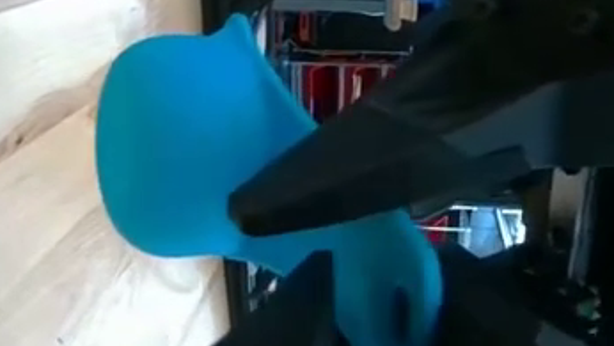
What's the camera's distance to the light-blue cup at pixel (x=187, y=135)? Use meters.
0.116
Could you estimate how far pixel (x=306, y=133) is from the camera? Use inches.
4.4
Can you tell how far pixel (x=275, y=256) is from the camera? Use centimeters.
11.4
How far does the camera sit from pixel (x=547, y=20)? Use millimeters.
107
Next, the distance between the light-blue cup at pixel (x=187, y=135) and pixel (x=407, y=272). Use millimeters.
52
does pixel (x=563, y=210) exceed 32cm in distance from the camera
no
